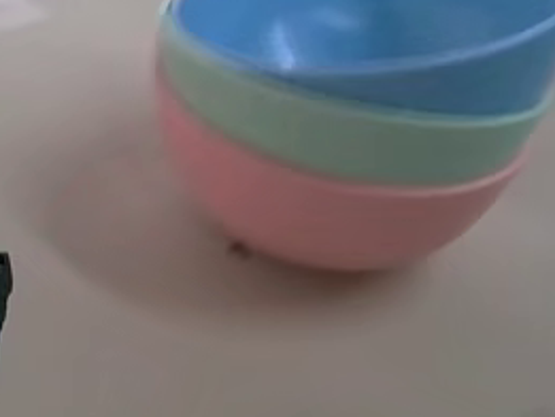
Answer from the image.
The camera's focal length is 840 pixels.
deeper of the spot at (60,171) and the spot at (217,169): spot at (60,171)
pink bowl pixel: (330,213)
